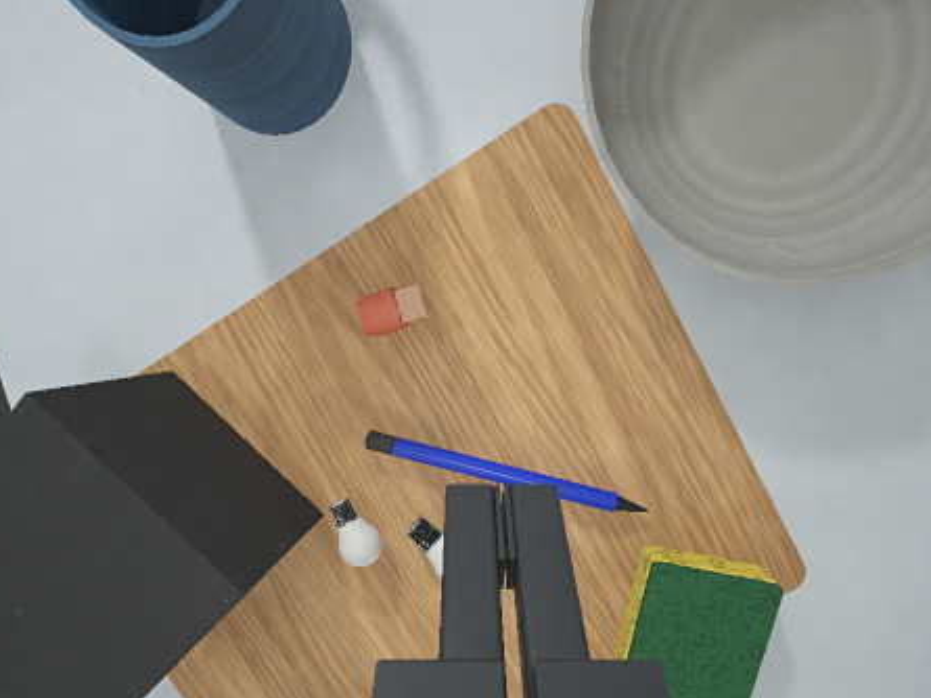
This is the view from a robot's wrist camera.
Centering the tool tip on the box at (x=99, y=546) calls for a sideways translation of 14.9 cm left.
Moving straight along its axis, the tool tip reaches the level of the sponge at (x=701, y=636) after 4.2 cm.
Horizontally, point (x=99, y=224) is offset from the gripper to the left.
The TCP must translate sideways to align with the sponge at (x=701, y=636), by 10.3 cm right.
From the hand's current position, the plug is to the left.
